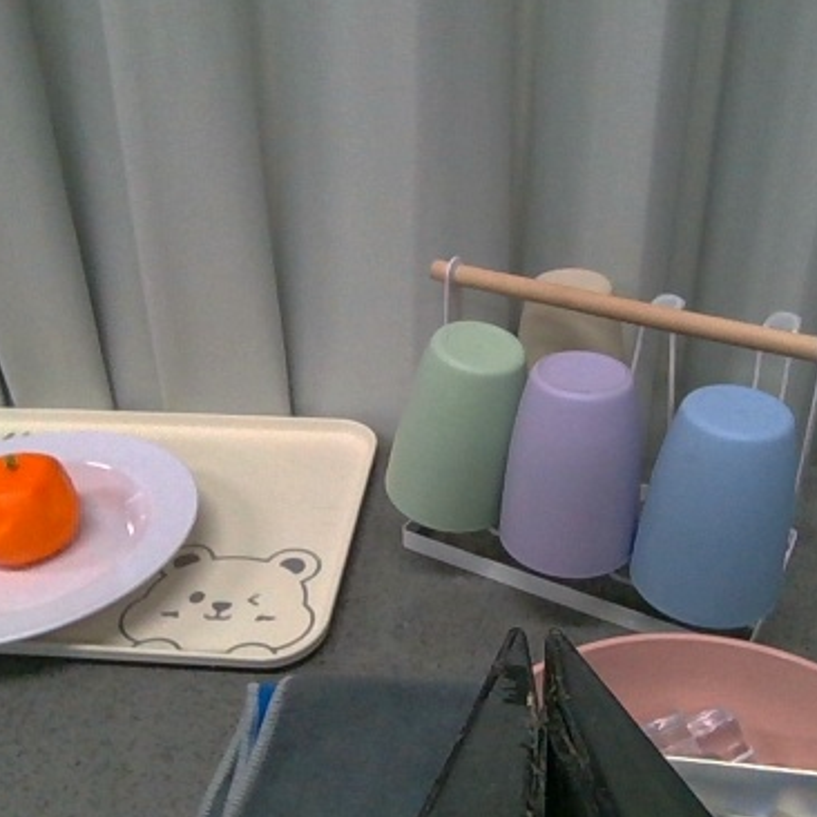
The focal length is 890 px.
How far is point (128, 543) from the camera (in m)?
0.58
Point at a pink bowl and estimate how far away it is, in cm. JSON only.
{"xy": [806, 719], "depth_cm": 36.5}
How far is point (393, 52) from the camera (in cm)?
55.5
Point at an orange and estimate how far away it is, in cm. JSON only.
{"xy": [14, 503], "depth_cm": 54.2}
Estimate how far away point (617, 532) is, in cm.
47.4
